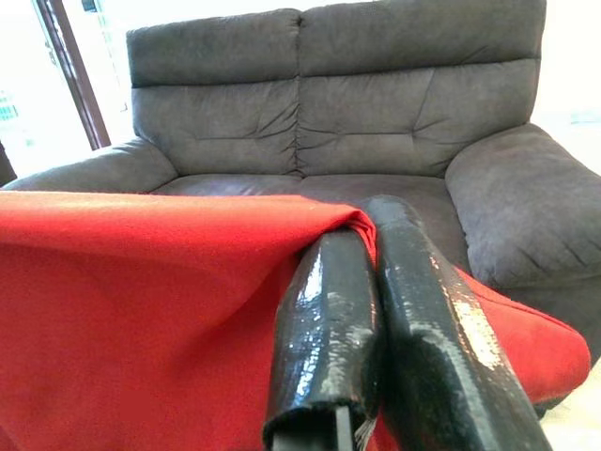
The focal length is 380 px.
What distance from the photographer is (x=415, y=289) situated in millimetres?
60

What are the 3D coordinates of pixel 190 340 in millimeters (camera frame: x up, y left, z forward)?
(-33, 31, 104)

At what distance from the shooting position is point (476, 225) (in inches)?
29.47

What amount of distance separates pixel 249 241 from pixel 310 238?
0.013 m

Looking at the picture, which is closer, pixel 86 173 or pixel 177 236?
pixel 177 236

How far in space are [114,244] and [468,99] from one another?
1068mm

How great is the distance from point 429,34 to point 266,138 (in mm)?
536

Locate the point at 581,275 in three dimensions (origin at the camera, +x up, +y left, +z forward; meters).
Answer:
(-0.089, -0.448, 0.606)

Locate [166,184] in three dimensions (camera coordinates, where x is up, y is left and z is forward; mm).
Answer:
(112, 428, 1205)

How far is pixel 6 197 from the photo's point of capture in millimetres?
107

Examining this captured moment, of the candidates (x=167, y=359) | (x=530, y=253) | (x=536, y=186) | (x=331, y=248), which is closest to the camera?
(x=331, y=248)

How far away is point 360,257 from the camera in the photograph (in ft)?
0.219

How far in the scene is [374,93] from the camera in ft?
3.487

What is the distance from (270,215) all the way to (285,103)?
1.148 meters

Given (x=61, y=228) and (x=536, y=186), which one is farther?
(x=536, y=186)

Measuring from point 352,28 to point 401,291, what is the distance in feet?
3.631

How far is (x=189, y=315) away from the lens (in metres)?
0.099

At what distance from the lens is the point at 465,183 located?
2.863ft

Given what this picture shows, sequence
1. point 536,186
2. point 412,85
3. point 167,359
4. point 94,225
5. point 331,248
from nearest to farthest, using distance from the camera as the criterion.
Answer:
point 331,248 → point 94,225 → point 167,359 → point 536,186 → point 412,85

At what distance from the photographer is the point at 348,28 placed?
40.55 inches

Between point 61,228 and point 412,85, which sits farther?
point 412,85

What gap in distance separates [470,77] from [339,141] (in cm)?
37.7

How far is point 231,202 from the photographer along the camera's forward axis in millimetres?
88
